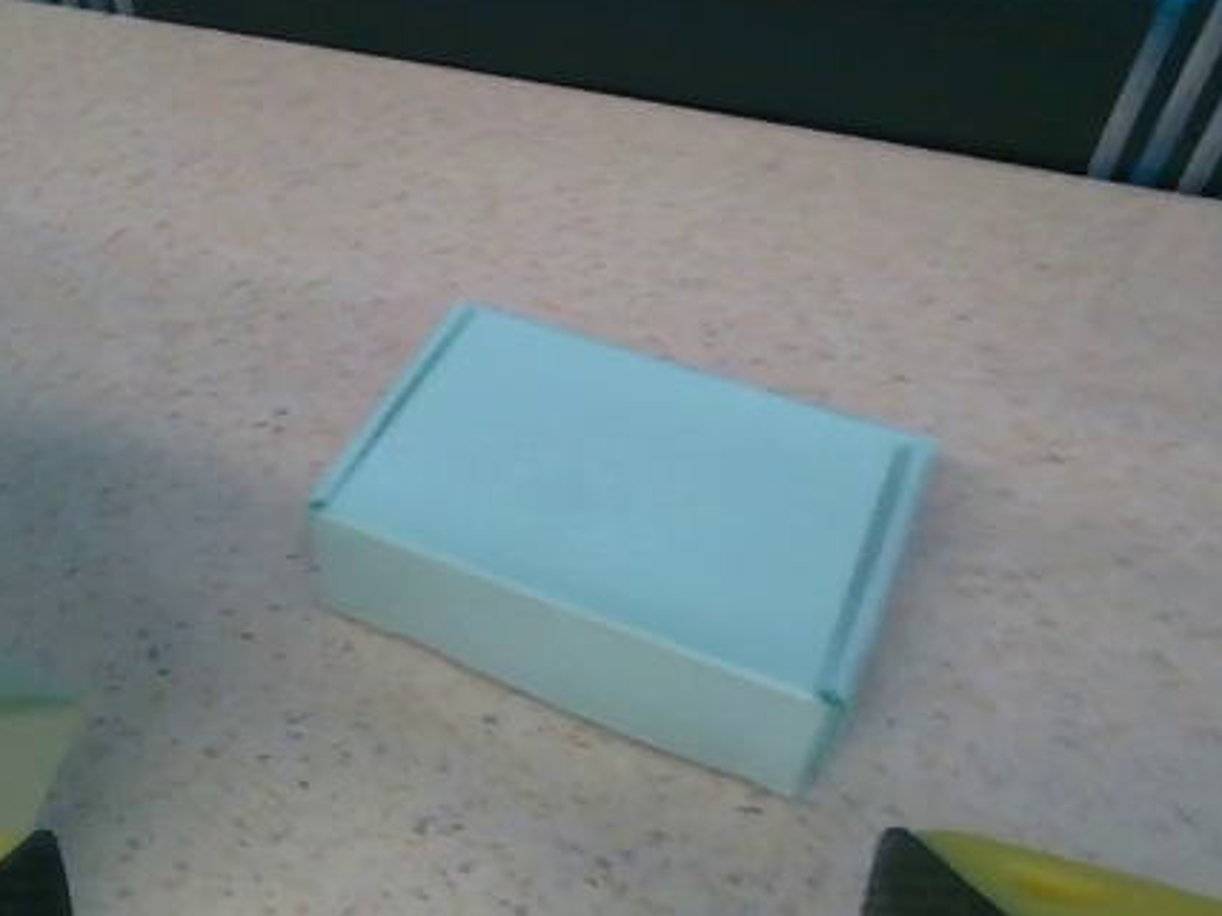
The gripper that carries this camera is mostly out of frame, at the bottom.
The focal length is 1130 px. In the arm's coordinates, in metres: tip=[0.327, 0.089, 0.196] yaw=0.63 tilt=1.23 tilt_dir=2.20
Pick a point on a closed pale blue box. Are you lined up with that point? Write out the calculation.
Closed pale blue box: at (619, 536)
Going straight down, the gripper lands: below the picture
Gap right in the picture ≈ 0.042 m
Gap up in the picture ≈ 0.161 m
Picture right, in the arm's axes = (cos(yaw), sin(yaw)) = (cos(0.63), sin(0.63)) = (0.808, 0.589)
Picture up, in the arm's axes = (-sin(yaw), cos(yaw)) = (-0.589, 0.808)
Move = gap right * picture right + gap up * picture up = 0.042 * (0.808, 0.589) + 0.161 * (-0.589, 0.808) = (-0.061, 0.155) m
Target = tip + move = (0.327, 0.089) + (-0.061, 0.155) = (0.266, 0.244) m
Distance to move = sqrt((-0.061)^2 + 0.155^2) = 0.167 m
Lined up (within 0.02 m)? 0.167 >= 0.02, so no
